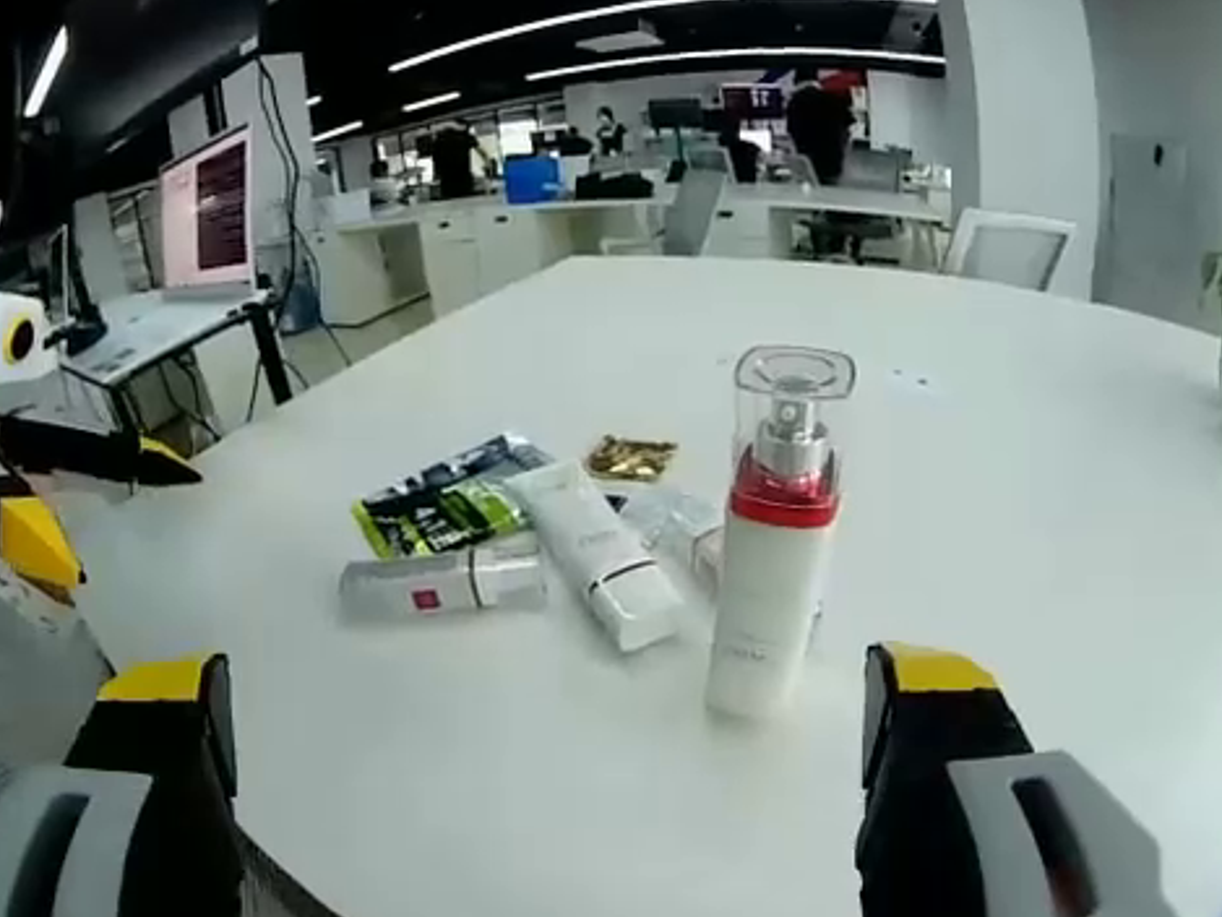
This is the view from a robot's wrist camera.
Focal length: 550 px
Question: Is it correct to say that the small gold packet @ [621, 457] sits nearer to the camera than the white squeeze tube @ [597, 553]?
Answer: No

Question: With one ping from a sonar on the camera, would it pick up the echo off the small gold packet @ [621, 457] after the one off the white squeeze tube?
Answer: Yes

